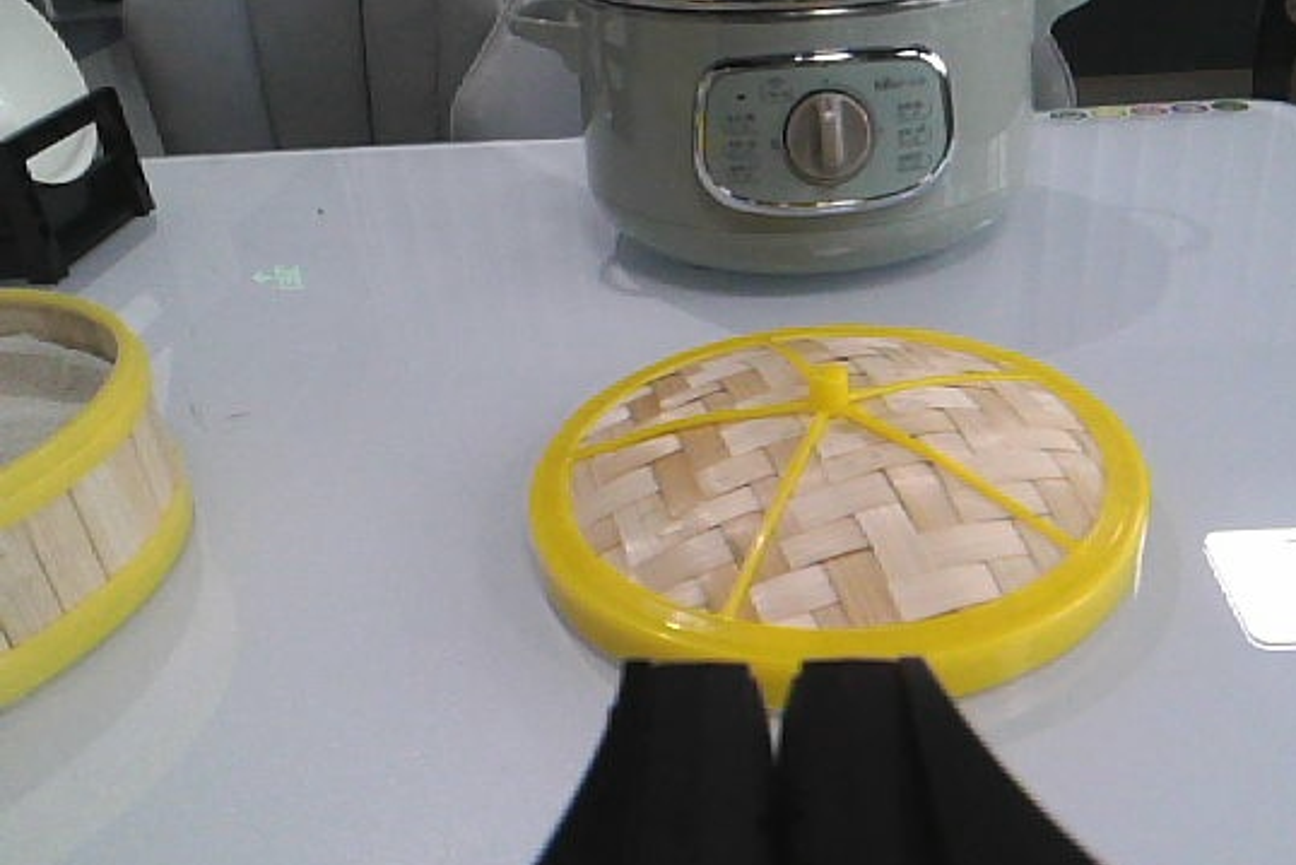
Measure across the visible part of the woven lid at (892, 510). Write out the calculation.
Physical span ≈ 21.0 cm
Endpoints: (530, 529), (1149, 498)
Apparent span = sqrt((1149 - 530)^2 + (529 - 498)^2) = 620 px
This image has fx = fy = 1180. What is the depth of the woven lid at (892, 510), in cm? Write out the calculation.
Depth = focal length * physical span / apparent span = 1180 * 21.0 / 620 = 40.0 cm
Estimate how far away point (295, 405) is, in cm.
52.7
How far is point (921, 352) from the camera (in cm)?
48.1
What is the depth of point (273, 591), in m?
0.410
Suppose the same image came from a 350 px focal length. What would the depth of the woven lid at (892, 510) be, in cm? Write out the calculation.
Depth = focal length * physical span / apparent span = 350 * 21.0 / 620 = 11.9 cm
